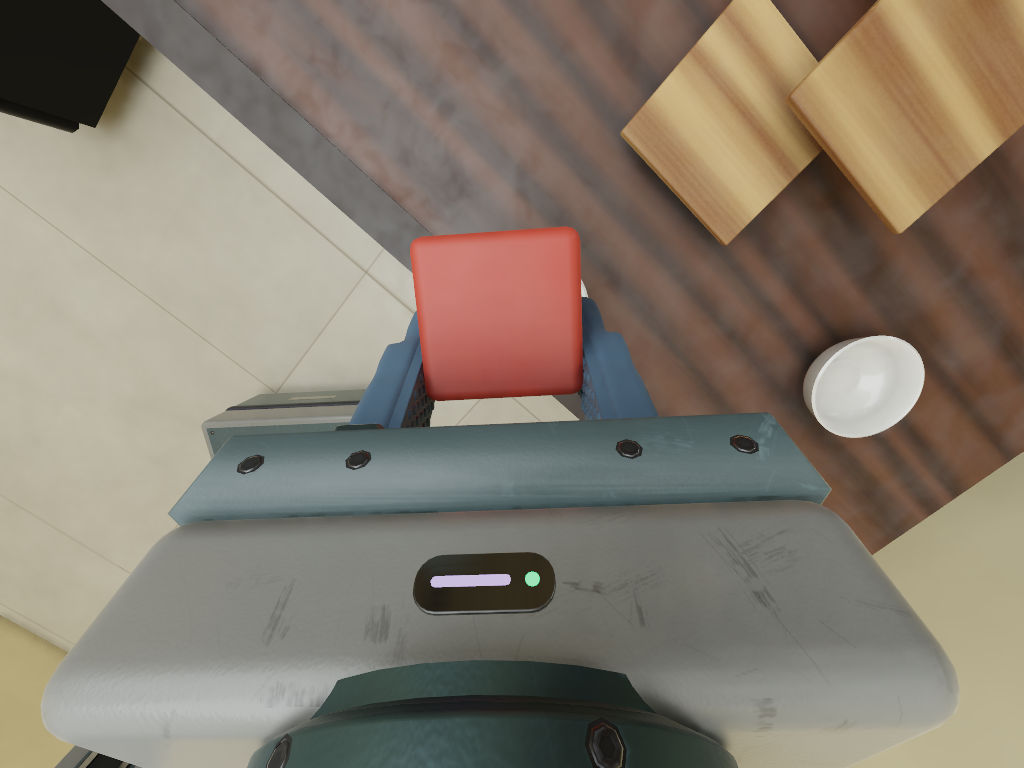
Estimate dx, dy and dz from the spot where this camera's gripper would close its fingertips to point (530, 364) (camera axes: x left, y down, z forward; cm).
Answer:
(-0.8, 1.9, -4.4)

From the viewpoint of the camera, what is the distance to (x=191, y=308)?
117.7 cm

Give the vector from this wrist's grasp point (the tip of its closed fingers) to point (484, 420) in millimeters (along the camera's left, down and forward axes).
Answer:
(86, 143, 1097)

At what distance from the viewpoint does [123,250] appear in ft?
3.72

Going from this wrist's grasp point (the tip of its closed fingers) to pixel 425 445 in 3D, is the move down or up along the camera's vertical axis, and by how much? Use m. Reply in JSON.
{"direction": "down", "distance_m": 0.037}

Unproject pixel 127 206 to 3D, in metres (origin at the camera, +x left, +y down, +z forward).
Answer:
(1.081, -0.499, 1.097)

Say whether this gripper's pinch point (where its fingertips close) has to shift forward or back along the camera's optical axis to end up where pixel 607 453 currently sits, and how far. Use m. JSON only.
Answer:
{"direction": "back", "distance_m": 0.091}

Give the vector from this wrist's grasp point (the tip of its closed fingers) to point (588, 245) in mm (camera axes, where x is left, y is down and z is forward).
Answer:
(-75, -107, 211)

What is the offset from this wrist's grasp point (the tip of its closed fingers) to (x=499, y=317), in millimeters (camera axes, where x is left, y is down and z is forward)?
(1, 6, -47)

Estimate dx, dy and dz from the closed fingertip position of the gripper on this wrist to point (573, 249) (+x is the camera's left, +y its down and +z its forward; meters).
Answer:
(-0.020, -0.013, -0.052)

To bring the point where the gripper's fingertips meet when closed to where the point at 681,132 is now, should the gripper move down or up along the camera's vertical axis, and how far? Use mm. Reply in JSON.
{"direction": "up", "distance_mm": 175}

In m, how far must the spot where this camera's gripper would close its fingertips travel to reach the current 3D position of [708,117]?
0.28

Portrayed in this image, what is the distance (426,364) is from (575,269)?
52 millimetres

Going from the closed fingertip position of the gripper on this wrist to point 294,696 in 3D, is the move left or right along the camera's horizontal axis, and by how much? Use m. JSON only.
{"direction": "left", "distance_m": 0.023}

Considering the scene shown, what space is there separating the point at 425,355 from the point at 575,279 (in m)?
0.05

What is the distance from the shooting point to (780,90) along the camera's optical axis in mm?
300

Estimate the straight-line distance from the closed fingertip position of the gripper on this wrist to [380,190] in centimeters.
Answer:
27.6

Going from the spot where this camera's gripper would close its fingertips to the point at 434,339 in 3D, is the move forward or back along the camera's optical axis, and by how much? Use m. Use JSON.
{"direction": "back", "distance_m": 0.045}

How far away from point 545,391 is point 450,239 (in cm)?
5.2

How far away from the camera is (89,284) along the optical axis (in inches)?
45.82
